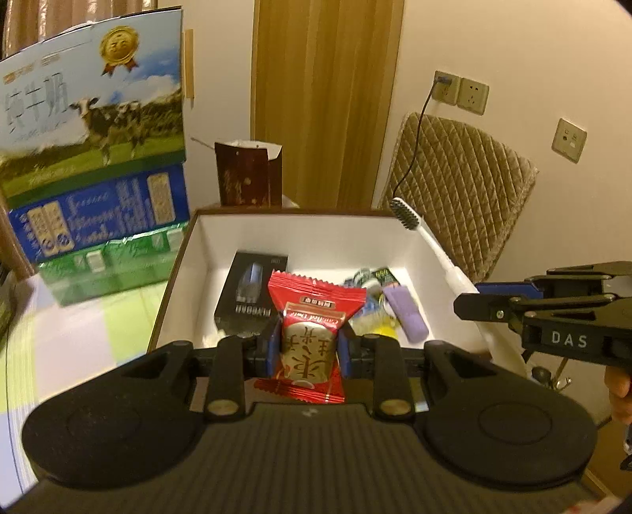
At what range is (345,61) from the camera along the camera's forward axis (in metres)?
0.629

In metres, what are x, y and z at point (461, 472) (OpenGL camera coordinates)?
(0.028, -0.041, -0.037)

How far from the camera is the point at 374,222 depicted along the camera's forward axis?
0.423 m

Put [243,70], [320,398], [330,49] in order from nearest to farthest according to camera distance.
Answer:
[320,398], [243,70], [330,49]

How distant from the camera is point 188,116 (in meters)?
0.816

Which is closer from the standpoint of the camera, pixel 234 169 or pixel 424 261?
pixel 424 261

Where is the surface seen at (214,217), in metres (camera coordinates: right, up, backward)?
(-0.134, 0.047, -0.395)

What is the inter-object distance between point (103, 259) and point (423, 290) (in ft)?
1.576

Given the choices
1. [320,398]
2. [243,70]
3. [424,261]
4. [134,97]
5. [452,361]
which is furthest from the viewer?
[243,70]

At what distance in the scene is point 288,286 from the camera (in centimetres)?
14.3

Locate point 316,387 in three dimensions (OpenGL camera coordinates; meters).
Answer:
(0.003, -0.067, -0.134)

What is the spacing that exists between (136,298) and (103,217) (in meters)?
0.138

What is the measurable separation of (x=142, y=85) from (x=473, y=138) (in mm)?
740

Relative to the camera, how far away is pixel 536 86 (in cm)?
48.2

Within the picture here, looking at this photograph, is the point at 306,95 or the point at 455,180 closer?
the point at 306,95

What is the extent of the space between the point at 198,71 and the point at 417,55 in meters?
0.643

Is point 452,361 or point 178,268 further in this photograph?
point 178,268

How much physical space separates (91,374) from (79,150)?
0.282 m

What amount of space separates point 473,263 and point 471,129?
367mm

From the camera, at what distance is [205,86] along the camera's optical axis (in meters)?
0.689

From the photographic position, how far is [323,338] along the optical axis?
5.07 inches

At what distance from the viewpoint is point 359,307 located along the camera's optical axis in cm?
13.8

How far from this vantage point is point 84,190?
0.939ft
